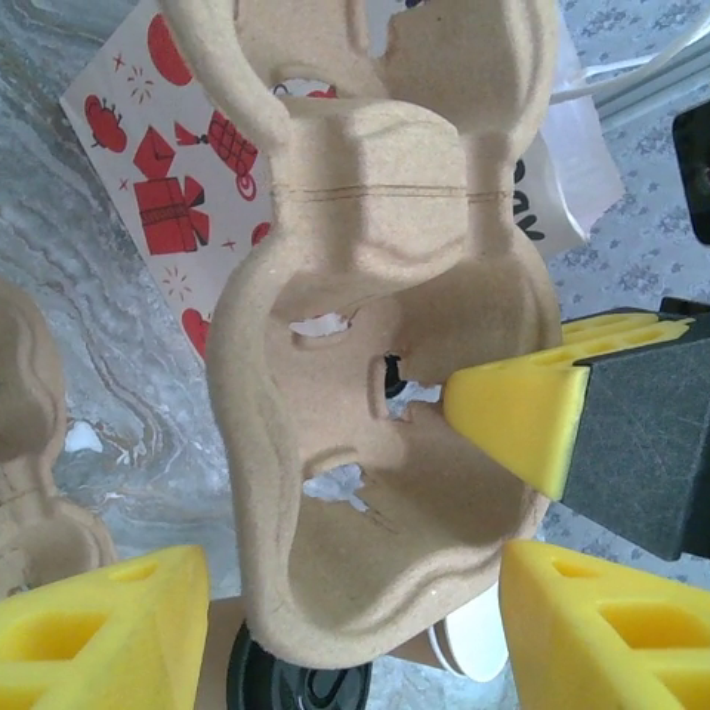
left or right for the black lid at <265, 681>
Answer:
left
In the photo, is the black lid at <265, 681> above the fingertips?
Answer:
no
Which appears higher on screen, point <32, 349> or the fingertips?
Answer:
point <32, 349>
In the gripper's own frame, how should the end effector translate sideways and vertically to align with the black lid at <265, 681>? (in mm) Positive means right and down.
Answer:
(-38, 174)
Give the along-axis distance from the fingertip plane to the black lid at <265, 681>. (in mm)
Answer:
103
